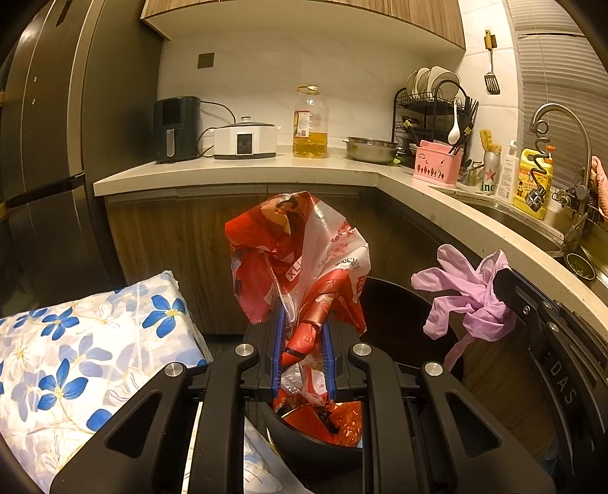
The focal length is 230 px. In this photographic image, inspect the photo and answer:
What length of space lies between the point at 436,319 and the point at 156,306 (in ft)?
1.28

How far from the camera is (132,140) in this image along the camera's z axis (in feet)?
2.51

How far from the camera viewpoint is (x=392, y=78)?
100.2 cm

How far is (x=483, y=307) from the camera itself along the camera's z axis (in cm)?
11.0

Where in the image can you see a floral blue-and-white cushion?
(76,342)

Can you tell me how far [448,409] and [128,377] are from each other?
0.33 meters

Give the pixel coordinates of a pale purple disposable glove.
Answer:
(460, 293)

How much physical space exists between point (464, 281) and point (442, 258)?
0.04 m

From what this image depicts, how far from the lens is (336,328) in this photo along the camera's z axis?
9.0 centimetres

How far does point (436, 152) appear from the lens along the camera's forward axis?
1.992 ft

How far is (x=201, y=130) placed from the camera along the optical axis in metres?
1.01

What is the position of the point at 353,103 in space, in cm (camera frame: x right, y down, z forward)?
(27.0, -77.7, 106.9)

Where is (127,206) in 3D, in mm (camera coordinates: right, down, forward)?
(-598, -144, 631)

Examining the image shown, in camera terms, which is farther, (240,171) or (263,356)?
(240,171)

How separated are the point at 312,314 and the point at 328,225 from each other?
0.04m

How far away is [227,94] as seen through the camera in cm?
96.2

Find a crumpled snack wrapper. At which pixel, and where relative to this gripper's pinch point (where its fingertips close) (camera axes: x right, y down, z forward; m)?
(300,258), offset (-0.001, -0.030, -0.014)

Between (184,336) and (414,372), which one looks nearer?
(414,372)

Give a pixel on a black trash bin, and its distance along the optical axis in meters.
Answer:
[395,300], 0.289 meters

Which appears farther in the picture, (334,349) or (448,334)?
(448,334)

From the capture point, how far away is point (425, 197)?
444mm
